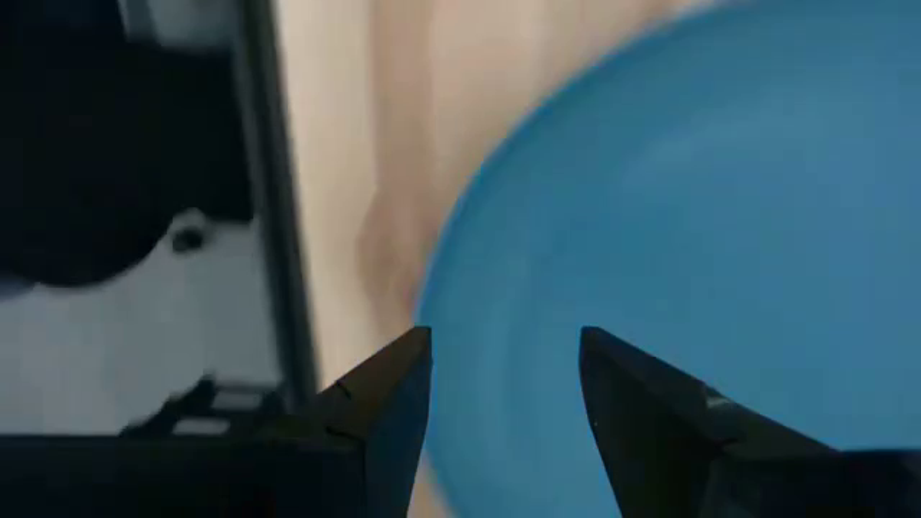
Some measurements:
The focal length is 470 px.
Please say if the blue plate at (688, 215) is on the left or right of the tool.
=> right
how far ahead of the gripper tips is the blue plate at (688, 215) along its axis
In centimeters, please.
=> 6.0 cm
